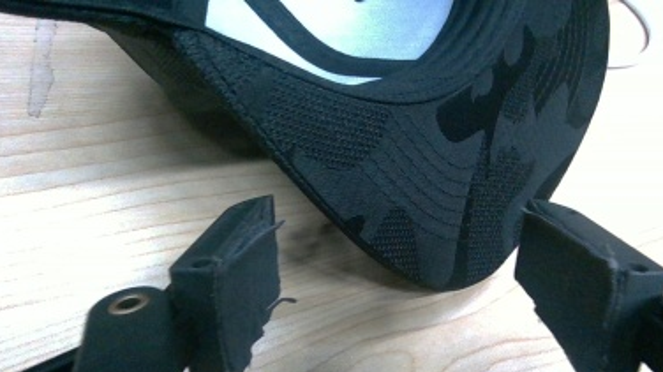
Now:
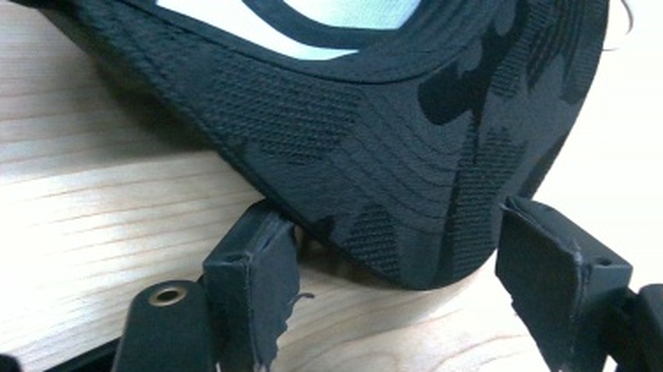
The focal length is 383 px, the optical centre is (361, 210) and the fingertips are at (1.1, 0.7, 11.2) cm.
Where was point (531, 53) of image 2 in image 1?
[537, 81]
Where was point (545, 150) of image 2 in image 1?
[553, 169]
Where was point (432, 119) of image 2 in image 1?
[449, 136]
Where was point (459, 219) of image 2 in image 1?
[473, 228]
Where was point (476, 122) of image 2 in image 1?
[488, 141]
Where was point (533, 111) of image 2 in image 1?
[540, 134]
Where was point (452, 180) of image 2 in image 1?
[466, 192]
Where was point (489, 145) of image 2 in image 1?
[500, 162]
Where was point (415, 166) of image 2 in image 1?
[434, 178]
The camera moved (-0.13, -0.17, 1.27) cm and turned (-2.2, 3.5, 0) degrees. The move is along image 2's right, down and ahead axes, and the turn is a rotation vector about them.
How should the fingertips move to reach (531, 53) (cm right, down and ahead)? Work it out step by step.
In image 1: (537, 81)
Lens distortion: small
Without the rotation = (537, 81) rotated by (2.2, -3.5, 0) degrees = (512, 68)
Shift in x = 512 - 531 = -19 px
Pixels from centre = 512 - 361 = 151 px
Depth = (focal length × move right - pixels from centre × move ahead) / shift = (383 × (-0.13) - 151 × 1.27) / (-19) = (-49.79 - 191.77) / (-19) = -241.56 / (-19) = 12.7 cm
Right of the camera = (x - centre x) × depth / focal length = (531 - 361) × 12.7 / 383 = 5.6 cm
Down from the camera = (y - centre y) × depth / focal length = (53 - 210) × 12.7 / 383 = -5.2 cm
Offset = (right, down, depth) - fingertips = (5.6, -5.2, 12.7) - (1.1, 0.7, 11.2) = (4.5, -5.9, 1.5) cm
Between the fingers? no
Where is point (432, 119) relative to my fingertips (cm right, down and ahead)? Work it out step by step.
In image 1: (449, 136)
Lens distortion: small
Without the rotation = (449, 136) rotated by (2.2, -3.5, 0) degrees = (425, 122)
Shift in x = 425 - 432 = -7 px, too small to triangulate
Depth ≈ 11.9 cm
Right of the camera = (x - centre x) × depth / focal length = (432 - 361) × 11.9 / 383 = 2.2 cm
Down from the camera = (y - centre y) × depth / focal length = (119 - 210) × 11.9 / 383 = -2.8 cm
Offset = (right, down, depth) - fingertips = (2.2, -2.8, 11.9) - (1.1, 0.7, 11.2) = (1.1, -3.5, 0.7) cm
Between the fingers? no
